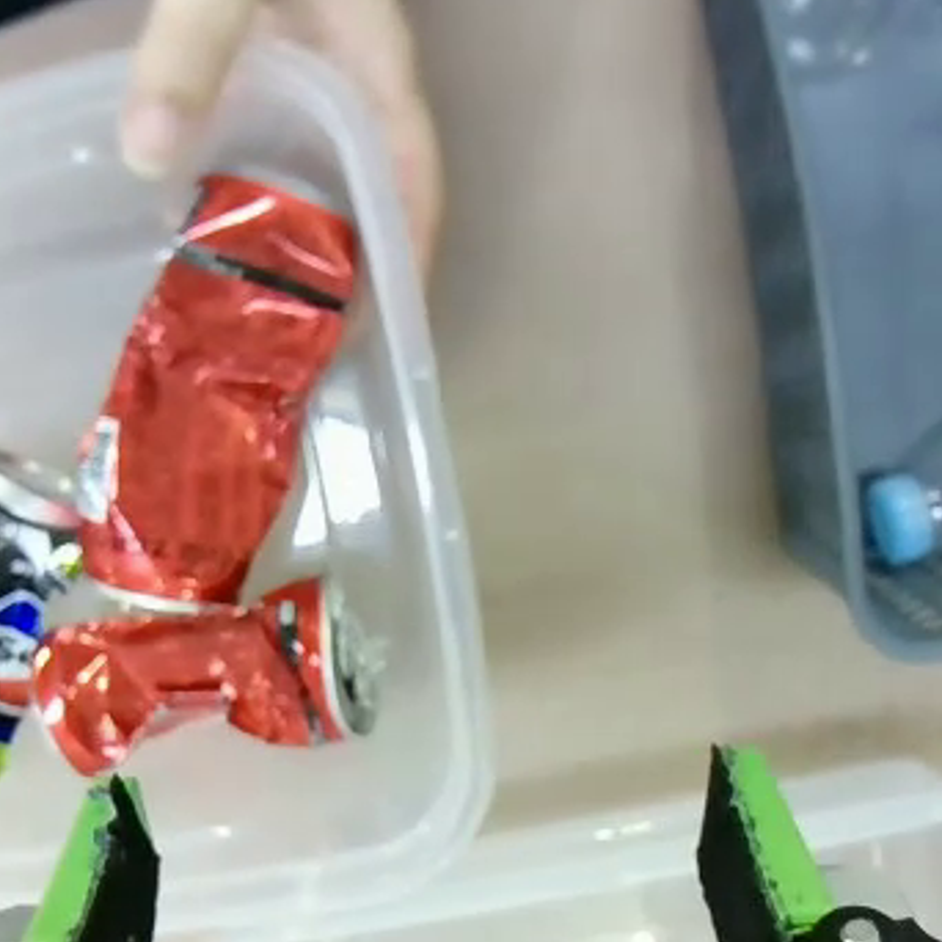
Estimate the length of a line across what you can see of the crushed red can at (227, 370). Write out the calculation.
Actual size ~ 11.6 cm
Edges: (127, 601), (303, 197)
Size in pixels = sqrt((303 - 127)**2 + (601 - 197)**2) = 441 px
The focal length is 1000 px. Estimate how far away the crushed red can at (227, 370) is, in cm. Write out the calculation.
Distance from the camera = focal length * actual size / size in pixels = 1000 * 11.6 / 441 = 26.3 cm
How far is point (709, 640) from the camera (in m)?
0.39
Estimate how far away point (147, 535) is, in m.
0.26
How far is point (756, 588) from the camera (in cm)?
38.3
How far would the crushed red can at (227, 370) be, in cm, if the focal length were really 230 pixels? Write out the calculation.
Distance from the camera = focal length * actual size / size in pixels = 230 * 11.6 / 441 = 6.0 cm
